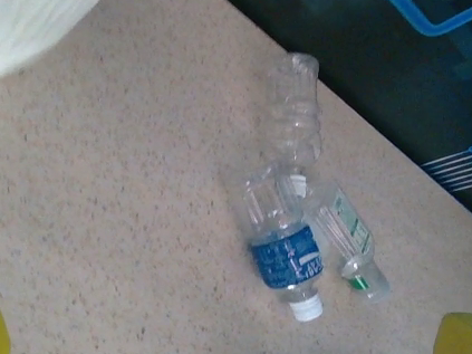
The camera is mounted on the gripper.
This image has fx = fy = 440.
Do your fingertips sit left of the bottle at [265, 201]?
yes
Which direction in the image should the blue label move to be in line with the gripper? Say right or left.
left
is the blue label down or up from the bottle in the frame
down
